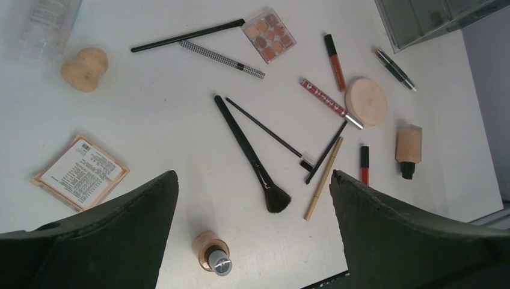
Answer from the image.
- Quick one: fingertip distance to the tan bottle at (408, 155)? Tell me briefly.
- The separation between the fingertips and the tan bottle at (408, 155) measures 41.8 cm.
